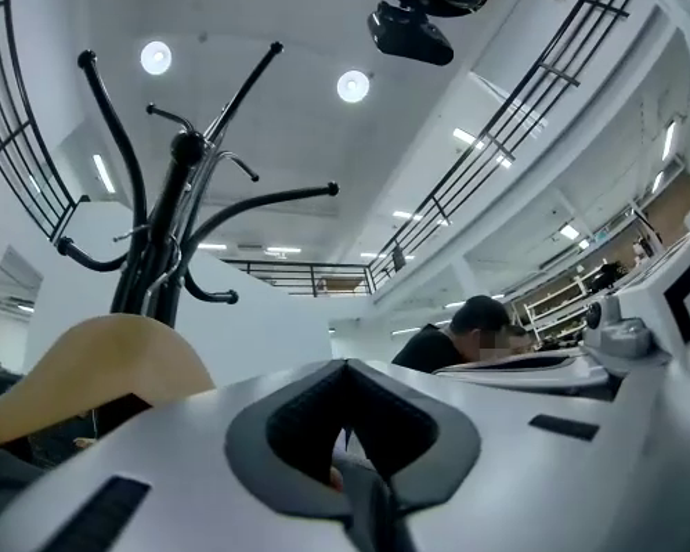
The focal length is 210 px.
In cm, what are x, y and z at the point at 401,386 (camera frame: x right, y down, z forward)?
(2.2, 4.3, 7.4)

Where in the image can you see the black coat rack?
[177, 183]

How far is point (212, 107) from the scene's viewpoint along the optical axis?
2.698 meters

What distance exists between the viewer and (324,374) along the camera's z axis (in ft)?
0.277

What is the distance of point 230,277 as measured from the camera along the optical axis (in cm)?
228.0

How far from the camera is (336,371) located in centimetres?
9.0

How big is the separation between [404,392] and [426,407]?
0.035ft

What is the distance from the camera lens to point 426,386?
7.3 centimetres

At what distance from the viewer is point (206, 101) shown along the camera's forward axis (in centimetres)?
256.7

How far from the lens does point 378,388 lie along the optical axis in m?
0.078

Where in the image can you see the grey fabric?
(372,515)

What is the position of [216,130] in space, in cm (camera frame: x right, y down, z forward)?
(-20.2, -22.4, 25.1)

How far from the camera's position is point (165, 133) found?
8.676ft
